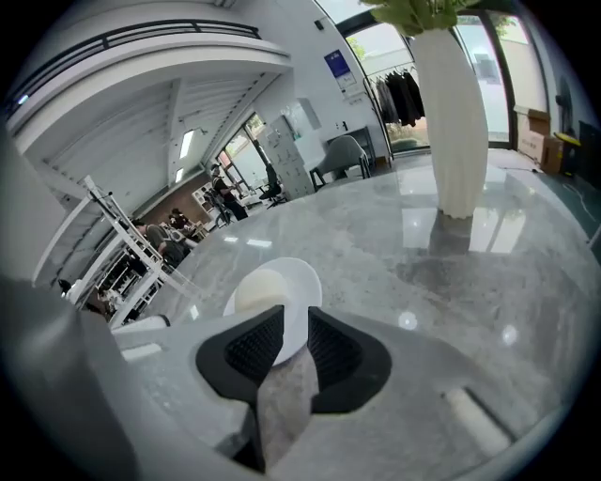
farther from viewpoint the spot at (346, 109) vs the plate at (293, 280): The spot at (346, 109)
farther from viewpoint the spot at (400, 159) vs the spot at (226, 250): The spot at (400, 159)
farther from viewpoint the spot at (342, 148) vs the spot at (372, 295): The spot at (342, 148)
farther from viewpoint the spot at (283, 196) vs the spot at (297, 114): The spot at (283, 196)
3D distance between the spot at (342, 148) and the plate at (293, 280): 1.37 m
